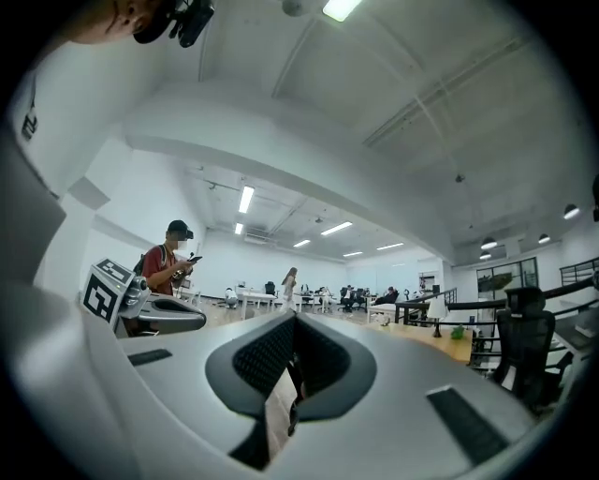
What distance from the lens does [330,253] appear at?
650.4 cm

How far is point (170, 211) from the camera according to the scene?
232.8cm

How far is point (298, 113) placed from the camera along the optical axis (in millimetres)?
1422

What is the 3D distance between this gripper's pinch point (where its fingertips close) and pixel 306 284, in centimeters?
675.0

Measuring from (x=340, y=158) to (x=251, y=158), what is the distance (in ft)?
3.688

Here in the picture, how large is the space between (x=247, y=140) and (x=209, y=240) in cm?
575.8

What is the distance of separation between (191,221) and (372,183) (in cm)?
476.4

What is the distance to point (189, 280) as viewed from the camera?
230.3cm

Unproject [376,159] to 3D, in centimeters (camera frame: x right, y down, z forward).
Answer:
(132.9, -135.9, 204.6)

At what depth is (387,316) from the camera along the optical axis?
1248mm

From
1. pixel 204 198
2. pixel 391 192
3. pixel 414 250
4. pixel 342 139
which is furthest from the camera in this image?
pixel 414 250

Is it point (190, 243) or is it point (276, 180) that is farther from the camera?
point (190, 243)

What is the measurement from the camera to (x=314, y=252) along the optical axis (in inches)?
256.56

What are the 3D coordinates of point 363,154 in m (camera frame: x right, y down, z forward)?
(1.008, -1.327, 1.892)

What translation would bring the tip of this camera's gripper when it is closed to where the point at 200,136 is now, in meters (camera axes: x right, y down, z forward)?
(-0.817, -0.916, 0.776)

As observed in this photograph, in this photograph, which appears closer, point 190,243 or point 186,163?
point 186,163

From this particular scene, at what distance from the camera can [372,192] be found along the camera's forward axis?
5.819ft

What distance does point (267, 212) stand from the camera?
15.339ft

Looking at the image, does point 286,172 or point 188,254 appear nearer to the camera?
point 286,172

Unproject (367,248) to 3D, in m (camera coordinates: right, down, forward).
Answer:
(3.343, 0.470, 6.487)

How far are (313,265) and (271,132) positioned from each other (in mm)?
6137

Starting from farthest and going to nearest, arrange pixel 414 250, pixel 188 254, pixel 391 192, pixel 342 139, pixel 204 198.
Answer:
1. pixel 414 250
2. pixel 188 254
3. pixel 204 198
4. pixel 391 192
5. pixel 342 139

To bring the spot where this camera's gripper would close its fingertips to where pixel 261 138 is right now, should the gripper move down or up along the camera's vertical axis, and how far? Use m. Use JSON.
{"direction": "up", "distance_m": 1.010}

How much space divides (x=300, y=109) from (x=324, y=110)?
358 mm

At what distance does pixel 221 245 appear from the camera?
5764mm

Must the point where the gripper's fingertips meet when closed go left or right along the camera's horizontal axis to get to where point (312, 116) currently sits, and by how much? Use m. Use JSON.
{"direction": "right", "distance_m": 0.181}

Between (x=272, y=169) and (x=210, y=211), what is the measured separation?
4.123 metres
